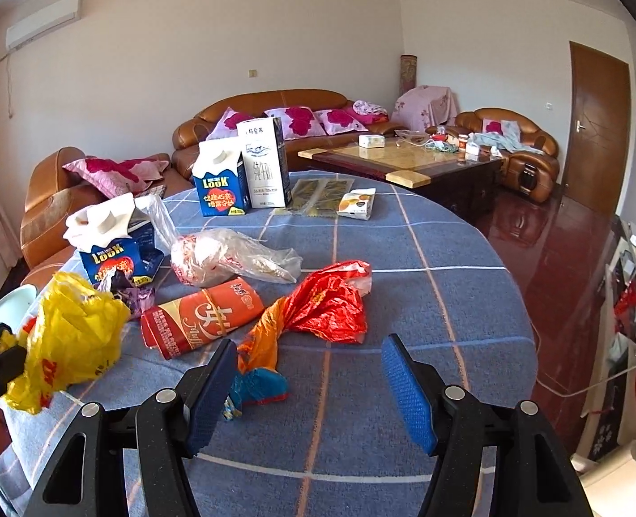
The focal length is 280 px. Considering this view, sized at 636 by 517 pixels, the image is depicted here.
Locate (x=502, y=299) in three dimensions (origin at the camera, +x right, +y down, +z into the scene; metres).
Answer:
(0.159, 0.033, 0.196)

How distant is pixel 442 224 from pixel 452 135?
6.079 feet

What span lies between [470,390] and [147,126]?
282.7 centimetres

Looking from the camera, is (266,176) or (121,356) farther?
(266,176)

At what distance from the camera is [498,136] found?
2174 mm

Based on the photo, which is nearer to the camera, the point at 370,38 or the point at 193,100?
the point at 193,100

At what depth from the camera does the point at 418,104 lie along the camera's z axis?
305.1 centimetres

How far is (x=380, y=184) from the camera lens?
434 millimetres

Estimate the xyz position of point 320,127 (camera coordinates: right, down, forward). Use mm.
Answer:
(30, -1221, 2384)

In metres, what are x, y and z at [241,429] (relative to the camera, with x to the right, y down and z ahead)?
(-0.043, 0.097, 0.131)

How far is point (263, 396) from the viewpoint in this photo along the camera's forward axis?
14.2cm

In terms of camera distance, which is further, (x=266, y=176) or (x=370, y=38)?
(x=370, y=38)

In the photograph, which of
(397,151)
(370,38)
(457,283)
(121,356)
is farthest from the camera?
(370,38)

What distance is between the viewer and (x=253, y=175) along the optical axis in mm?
374

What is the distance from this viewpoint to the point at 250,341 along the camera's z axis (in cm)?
17.1

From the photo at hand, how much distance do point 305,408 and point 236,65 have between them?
120.20 inches

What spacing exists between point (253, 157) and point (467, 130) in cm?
333.9

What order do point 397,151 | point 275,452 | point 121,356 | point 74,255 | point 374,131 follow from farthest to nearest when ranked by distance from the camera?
point 374,131, point 397,151, point 74,255, point 121,356, point 275,452

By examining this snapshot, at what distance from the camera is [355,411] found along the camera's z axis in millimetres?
139

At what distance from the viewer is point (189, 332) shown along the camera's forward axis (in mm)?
180

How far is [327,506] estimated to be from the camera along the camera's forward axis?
0.09 m

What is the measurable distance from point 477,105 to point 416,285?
3983mm

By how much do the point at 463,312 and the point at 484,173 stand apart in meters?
1.68
